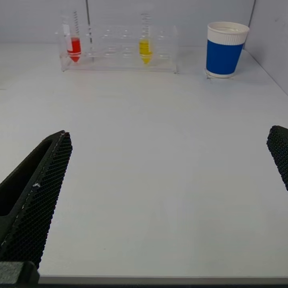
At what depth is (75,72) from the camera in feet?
1.75

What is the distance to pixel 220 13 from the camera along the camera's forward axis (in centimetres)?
63.0

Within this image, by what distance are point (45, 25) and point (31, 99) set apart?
12.20 inches

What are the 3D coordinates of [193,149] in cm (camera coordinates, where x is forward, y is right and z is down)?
(34.2, 6.6, 0.8)

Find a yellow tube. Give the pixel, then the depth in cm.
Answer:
(144, 49), 52.2 cm

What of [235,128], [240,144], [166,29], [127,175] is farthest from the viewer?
[166,29]

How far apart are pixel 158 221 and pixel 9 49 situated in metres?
0.60

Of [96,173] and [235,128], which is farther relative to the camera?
[235,128]

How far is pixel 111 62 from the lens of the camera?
1.787 feet

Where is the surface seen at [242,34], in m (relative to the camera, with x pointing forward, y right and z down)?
(0.466, 0.177, -0.197)

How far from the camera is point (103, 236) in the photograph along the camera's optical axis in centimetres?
24.0

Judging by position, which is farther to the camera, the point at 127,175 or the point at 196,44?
the point at 196,44

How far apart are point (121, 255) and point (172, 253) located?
0.143ft

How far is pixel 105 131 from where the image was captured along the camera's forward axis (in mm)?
373

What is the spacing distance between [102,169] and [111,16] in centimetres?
47.5

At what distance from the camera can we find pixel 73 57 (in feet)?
1.77

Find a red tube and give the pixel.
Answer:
(74,47)

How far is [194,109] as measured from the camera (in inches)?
16.76

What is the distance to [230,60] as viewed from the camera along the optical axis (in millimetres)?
496
